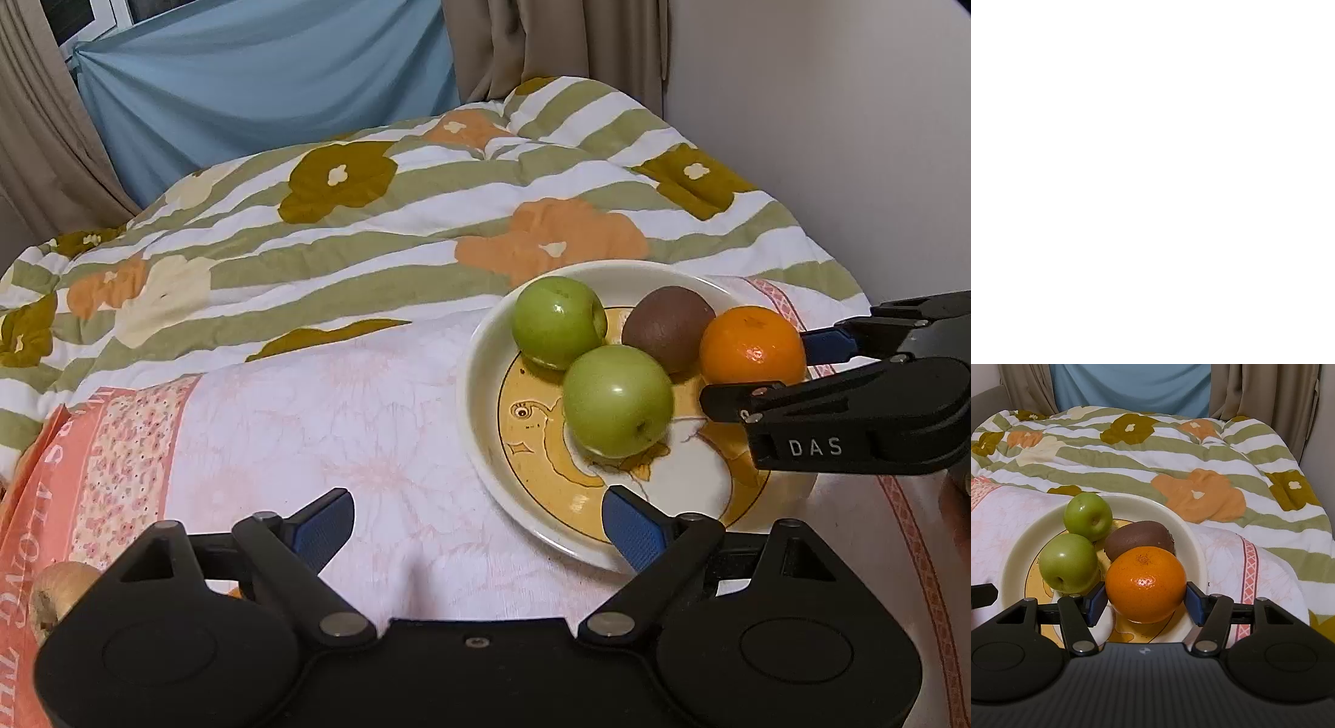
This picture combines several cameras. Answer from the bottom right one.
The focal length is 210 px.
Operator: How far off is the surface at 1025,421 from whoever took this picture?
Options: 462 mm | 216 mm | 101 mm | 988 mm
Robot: 988 mm
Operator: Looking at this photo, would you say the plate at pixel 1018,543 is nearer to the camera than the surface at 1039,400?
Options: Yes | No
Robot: Yes
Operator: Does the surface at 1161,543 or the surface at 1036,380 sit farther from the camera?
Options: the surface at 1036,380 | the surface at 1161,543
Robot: the surface at 1036,380
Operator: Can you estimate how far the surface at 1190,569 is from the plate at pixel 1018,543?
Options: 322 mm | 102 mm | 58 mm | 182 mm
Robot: 182 mm
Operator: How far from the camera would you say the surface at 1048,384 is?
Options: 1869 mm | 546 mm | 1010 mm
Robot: 1010 mm
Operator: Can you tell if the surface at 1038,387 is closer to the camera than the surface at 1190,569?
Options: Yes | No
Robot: No
